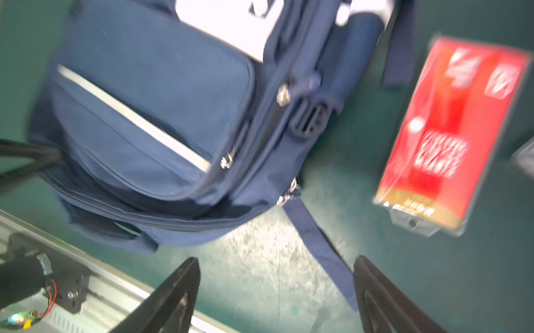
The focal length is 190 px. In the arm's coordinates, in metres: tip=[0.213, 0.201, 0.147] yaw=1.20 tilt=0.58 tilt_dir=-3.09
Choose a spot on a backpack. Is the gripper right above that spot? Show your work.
Backpack: pixel (184, 127)
Going straight down, the gripper lands at: (297, 216)
Gap right in the picture ≈ -0.090 m
Gap up in the picture ≈ 0.086 m
Picture right, in the arm's axes = (cos(yaw), sin(yaw)) = (cos(1.20), sin(1.20)) = (0.362, 0.932)
Picture up, in the arm's axes = (-sin(yaw), cos(yaw)) = (-0.932, 0.362)
Move = gap right × picture right + gap up × picture up = -0.090 × (0.362, 0.932) + 0.086 × (-0.932, 0.362) = (-0.113, -0.053) m
Target = tip + move = (0.213, 0.201) + (-0.113, -0.053) = (0.100, 0.148) m
Length of the move = √((-0.113)² + (-0.053)²) = 0.125 m
Lined up (within 0.02 m)? 0.125 ≥ 0.02, so no
